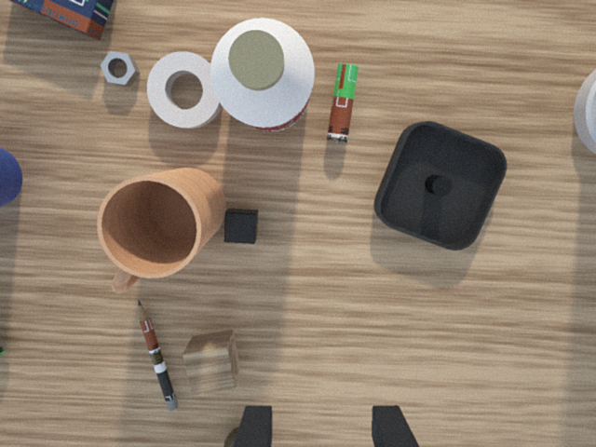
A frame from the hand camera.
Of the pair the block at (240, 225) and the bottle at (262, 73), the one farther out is the block.
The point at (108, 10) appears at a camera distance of 388 mm.
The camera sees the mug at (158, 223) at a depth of 419 mm.
